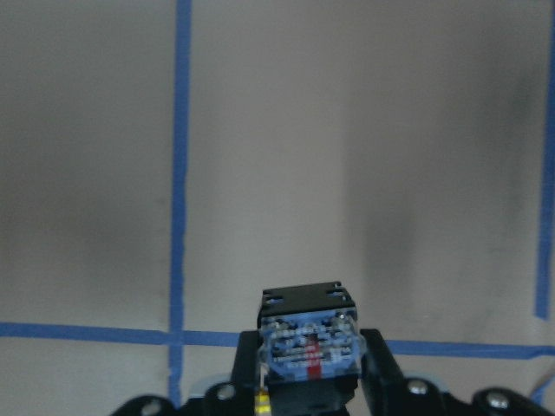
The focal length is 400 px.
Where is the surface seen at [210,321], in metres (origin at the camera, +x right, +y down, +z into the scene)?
(-0.046, 0.076, 0.272)

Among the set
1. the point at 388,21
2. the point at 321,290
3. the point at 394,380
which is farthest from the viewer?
the point at 388,21

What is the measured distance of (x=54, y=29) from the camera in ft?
0.852

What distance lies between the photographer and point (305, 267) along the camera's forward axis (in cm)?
26.9

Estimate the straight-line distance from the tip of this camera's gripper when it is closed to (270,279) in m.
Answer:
0.112

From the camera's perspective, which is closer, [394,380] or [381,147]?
[394,380]

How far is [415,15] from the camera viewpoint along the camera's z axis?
0.257 meters

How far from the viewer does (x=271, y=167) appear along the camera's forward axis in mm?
265

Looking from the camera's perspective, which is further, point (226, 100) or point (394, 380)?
point (226, 100)

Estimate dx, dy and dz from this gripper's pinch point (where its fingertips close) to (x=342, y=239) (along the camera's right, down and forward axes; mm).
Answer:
(30, -38, 107)

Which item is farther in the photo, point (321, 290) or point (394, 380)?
point (321, 290)

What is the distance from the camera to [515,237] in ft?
0.875

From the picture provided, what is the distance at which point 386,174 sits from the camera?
0.264 m

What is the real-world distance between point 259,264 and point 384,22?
0.176 m

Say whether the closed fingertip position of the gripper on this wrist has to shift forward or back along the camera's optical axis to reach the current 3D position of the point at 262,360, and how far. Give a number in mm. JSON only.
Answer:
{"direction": "back", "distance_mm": 24}

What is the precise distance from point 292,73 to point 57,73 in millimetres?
153

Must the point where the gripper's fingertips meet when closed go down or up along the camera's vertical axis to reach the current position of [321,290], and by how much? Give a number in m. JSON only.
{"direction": "up", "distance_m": 0.026}

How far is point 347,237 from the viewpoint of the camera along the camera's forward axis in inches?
10.54

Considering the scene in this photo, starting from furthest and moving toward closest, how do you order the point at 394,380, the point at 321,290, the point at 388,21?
the point at 388,21, the point at 321,290, the point at 394,380

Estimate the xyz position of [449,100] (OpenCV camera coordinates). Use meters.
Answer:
(0.111, -0.071, 0.260)

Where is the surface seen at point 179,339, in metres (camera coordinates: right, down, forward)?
(-0.067, 0.088, 0.273)

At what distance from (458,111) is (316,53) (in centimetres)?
9.9

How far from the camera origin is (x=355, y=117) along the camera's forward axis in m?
0.262

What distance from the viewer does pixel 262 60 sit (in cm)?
26.0

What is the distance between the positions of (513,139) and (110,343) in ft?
0.988

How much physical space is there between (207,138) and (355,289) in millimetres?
140

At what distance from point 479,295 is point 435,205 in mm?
68
